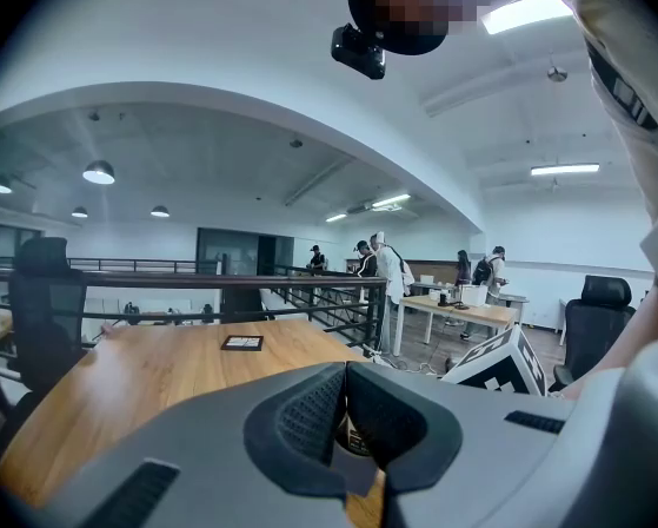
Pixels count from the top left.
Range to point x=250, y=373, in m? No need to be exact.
~0.53 m.
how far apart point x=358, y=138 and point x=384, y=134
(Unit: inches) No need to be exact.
~24 in.
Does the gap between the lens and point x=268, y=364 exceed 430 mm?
Yes.
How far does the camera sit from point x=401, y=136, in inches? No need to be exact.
~94 in.
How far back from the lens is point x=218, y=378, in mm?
~488 mm.
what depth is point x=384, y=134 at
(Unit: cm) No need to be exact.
~212 cm.
